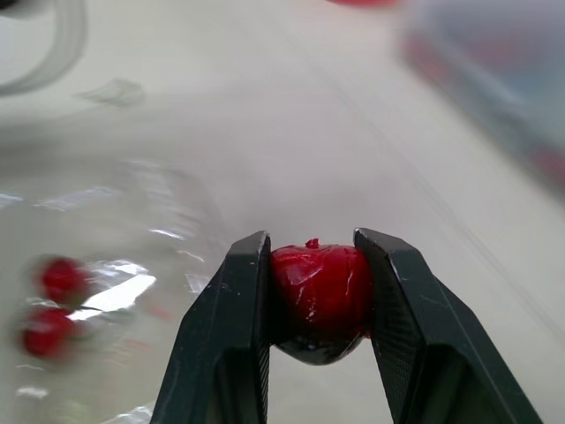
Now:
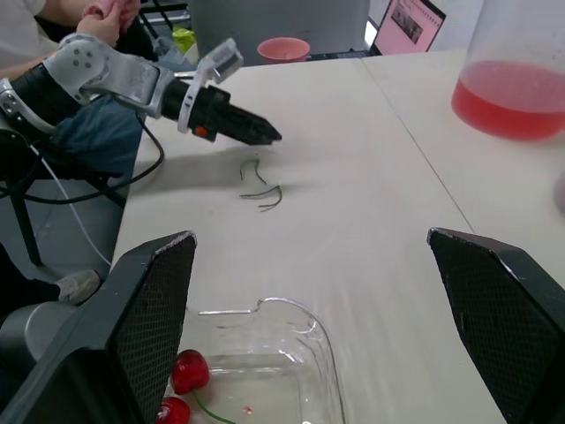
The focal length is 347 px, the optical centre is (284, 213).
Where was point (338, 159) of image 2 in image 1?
[171, 40]
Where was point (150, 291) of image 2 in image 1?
on the gripper
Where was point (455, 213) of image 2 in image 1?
[297, 72]
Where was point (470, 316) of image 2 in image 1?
on the gripper
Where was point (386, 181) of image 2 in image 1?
[225, 54]
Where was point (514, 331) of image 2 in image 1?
on the gripper
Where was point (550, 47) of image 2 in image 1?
out of view
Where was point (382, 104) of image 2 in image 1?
out of view
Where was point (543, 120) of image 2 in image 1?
out of view
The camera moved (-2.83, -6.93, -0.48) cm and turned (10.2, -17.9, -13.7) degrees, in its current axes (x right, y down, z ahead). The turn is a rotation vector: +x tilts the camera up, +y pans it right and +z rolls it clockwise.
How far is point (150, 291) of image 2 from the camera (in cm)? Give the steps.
Match in image 1: it moves with the camera, so can't triangulate
Depth: about 6.9 cm
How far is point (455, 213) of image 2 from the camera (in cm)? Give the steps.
Match in image 1: (297, 72)
Lens distortion: small
Without the rotation = (297, 72) rotated by (-10.2, 17.9, 13.7) degrees = (433, 152)
Disparity in y = 152 - 213 = -61 px
Pixels from centre = 152 - 213 = -61 px
Depth = (focal length * move down - pixels from centre * move ahead) / disparity = (347 * (-6.93) - (-61) * (-0.48)) / (-61) = (-2404.71 - 29.28) / (-61) = -2433.99 / (-61) = 39.9 cm
